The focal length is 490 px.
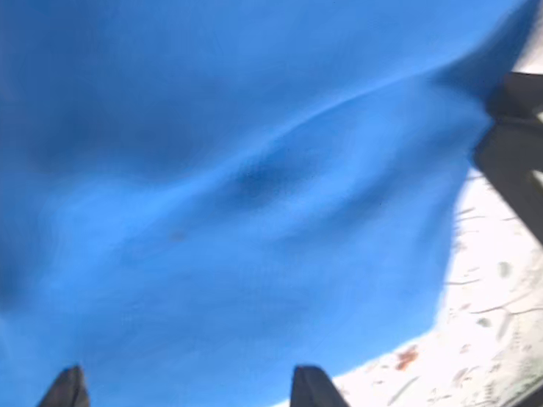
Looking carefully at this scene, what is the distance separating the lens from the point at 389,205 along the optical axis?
0.15 meters

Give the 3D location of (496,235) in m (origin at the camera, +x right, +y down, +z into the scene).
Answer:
(0.120, 0.013, 0.298)

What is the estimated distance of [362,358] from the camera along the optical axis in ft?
0.59

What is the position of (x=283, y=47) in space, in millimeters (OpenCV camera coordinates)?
(2, -29, 94)

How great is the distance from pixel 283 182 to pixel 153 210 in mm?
32

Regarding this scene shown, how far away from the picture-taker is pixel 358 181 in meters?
0.14

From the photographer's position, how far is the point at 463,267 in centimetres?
29.0

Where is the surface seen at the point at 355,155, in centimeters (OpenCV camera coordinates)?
(2.1, -1.2, 13.2)

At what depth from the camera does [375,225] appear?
0.489 ft

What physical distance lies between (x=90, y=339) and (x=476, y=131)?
0.13 metres

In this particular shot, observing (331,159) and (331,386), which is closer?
(331,386)

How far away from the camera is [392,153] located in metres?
0.14

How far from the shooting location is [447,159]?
0.537 feet

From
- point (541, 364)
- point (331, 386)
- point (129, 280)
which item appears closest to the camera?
point (331, 386)

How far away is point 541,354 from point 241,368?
414mm

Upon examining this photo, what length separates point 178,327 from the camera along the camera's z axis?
126mm

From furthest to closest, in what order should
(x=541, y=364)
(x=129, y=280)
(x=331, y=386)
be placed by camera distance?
(x=541, y=364) > (x=129, y=280) > (x=331, y=386)

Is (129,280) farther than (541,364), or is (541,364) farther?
(541,364)

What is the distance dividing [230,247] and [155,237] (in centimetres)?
1.9

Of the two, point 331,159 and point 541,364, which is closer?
point 331,159

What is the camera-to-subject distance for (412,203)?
158 millimetres
